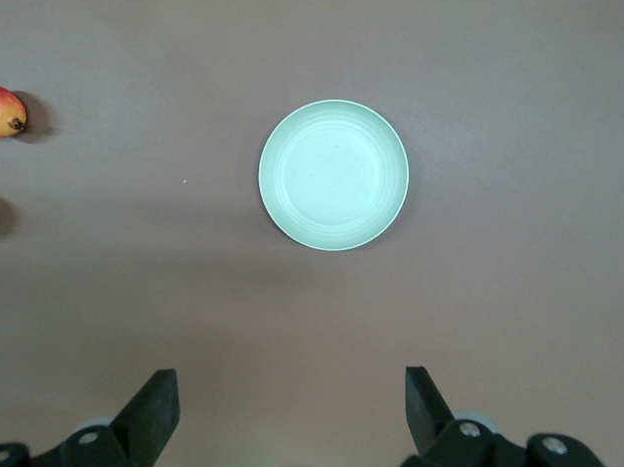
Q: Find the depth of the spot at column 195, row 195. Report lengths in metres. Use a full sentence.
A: Along the camera's viewing axis, the spot at column 195, row 195 is 0.62 m out.
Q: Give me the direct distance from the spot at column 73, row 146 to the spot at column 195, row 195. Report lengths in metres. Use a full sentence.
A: The spot at column 195, row 195 lies at a distance from the spot at column 73, row 146 of about 0.22 m.
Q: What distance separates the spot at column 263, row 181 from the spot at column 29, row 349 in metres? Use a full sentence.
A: From the spot at column 263, row 181 to the spot at column 29, row 349 it is 0.52 m.
